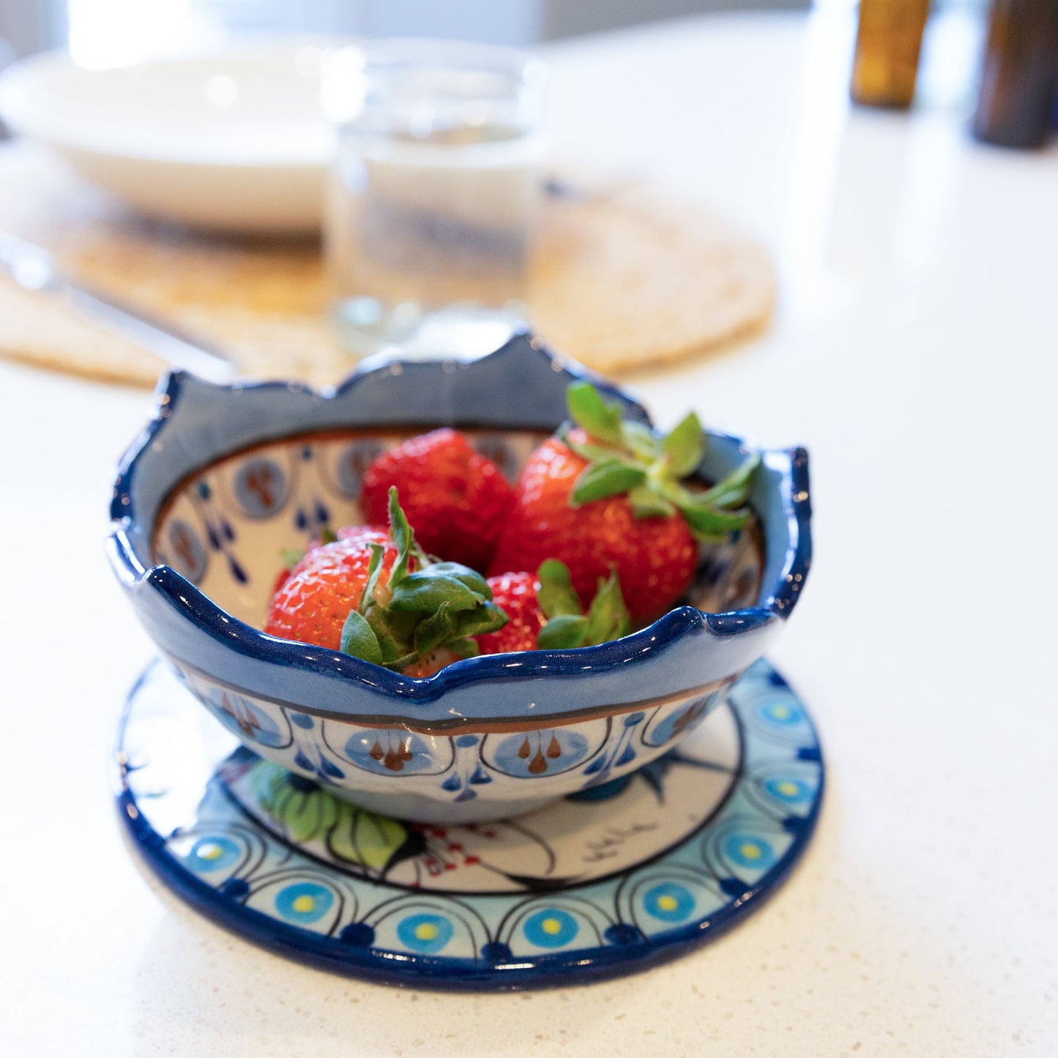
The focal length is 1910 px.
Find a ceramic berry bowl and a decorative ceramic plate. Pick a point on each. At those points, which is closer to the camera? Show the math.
Ceramic berry bowl: at (473, 703), depth ≈ 34.7 cm
Decorative ceramic plate: at (476, 873), depth ≈ 38.6 cm
Compare the depths: 34.7 < 38.6
Answer: ceramic berry bowl
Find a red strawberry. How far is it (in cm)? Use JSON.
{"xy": [619, 506], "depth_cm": 42.1}
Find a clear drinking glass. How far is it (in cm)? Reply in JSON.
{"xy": [430, 192], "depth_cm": 66.2}
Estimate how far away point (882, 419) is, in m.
0.641
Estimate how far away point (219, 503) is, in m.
0.436
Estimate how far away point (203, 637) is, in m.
0.352
